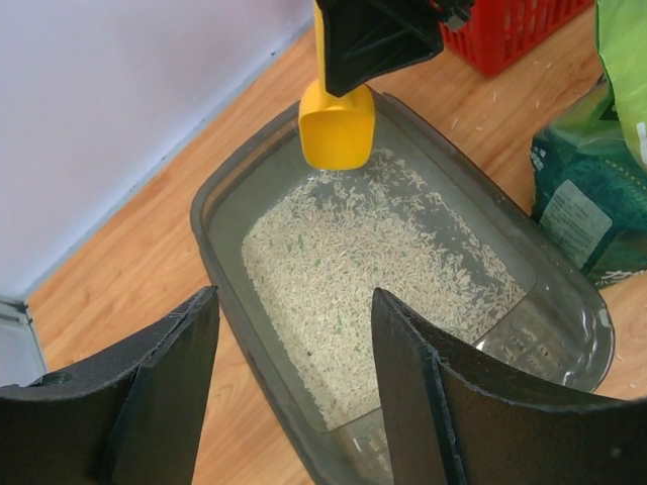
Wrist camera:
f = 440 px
In terms of distance to the camera, between the spot at x=230, y=211 and the spot at x=191, y=97 the larger belongs to the spot at x=191, y=97.
In terms of distance to the camera, between the spot at x=596, y=293 and the spot at x=453, y=134 the larger belongs to the spot at x=453, y=134.
In terms of distance to the camera, between the spot at x=437, y=121 and the spot at x=293, y=30 the larger belongs to the spot at x=293, y=30.
The range from the camera to the spot at x=145, y=42 is 53.6 centimetres.
Straight-line distance, the spot at x=293, y=30 to the spot at x=437, y=121: 29.3 centimetres.
